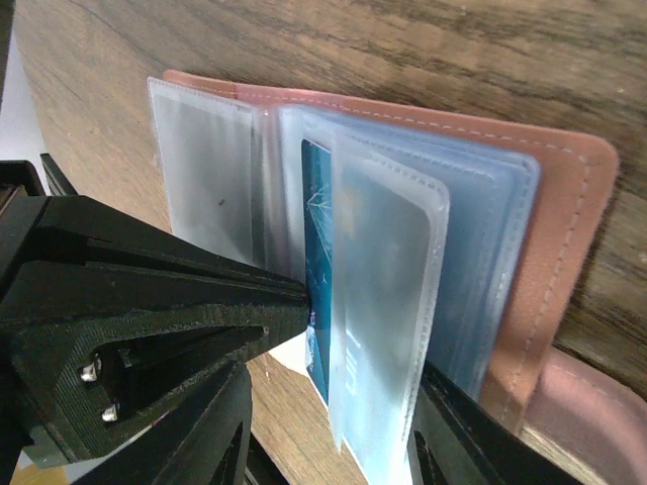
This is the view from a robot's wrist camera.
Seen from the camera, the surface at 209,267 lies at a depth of 117 mm.
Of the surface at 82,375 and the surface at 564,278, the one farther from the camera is the surface at 82,375.
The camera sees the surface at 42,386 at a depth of 91 mm.
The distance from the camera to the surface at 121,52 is 197 mm.
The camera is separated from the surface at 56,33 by 276 mm.
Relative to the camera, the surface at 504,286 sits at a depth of 79 mm.
